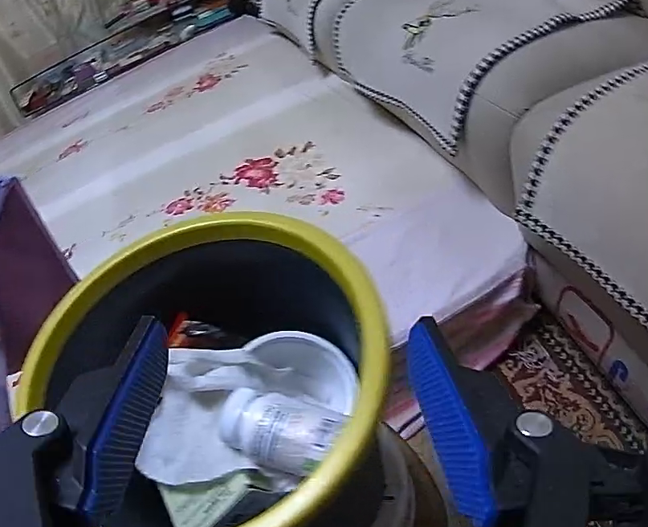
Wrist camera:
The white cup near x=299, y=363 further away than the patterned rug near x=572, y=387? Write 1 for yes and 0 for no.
0
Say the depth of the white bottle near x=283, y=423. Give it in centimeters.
27.7
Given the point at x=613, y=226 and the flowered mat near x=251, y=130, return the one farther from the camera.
flowered mat near x=251, y=130
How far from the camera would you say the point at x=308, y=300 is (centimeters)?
33.5
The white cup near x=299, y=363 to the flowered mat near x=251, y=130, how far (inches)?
44.2
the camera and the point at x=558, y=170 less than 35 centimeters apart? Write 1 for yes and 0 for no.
0
